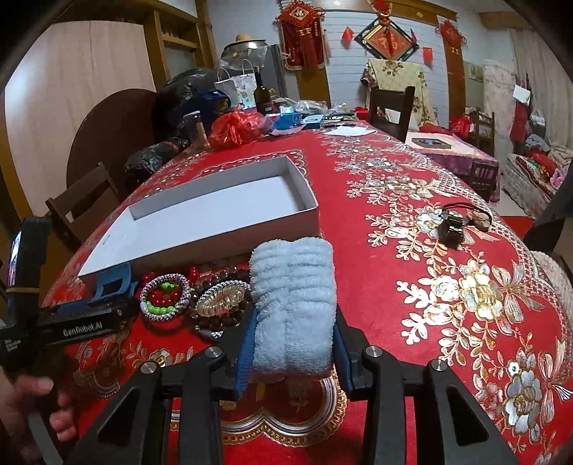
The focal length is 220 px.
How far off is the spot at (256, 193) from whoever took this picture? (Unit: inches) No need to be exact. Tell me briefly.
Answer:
Depth: 13 inches.
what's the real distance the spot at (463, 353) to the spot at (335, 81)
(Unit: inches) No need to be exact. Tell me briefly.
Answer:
Just about 116 inches.
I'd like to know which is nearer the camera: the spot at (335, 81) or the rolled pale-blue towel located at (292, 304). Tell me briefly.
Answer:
Going with the rolled pale-blue towel located at (292, 304).
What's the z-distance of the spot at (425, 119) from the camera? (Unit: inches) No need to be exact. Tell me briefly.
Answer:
Maybe 82 inches.
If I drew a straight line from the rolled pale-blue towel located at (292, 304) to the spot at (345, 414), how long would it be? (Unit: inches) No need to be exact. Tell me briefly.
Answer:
Looks like 3 inches.
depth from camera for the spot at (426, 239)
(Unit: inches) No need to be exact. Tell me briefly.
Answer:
8 inches.
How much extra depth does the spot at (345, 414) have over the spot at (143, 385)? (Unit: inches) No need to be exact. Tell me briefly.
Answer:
2 inches farther.
